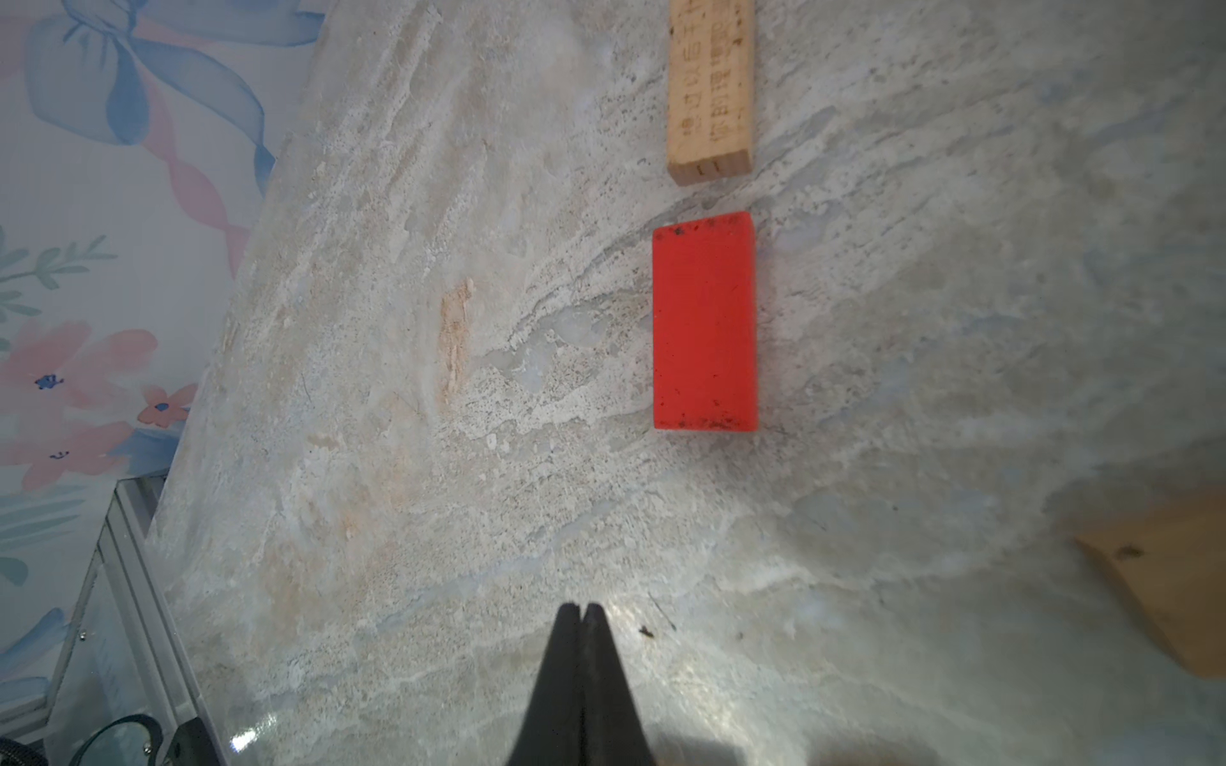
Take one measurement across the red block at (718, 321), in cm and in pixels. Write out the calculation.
Real size: about 3.0 cm
Edge pixels: (653, 323), (755, 321)
Apparent size = sqrt((755 - 653)^2 + (323 - 321)^2) = 102 px
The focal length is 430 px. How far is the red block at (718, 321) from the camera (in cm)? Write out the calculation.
Depth = focal length * real size / apparent size = 430 * 3.0 / 102 = 12.6 cm
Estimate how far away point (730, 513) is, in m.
0.138
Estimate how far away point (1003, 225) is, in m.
0.110
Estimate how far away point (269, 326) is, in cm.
27.0
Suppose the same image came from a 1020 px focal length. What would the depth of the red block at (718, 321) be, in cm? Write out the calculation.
Depth = focal length * real size / apparent size = 1020 * 3.0 / 102 = 30.0 cm
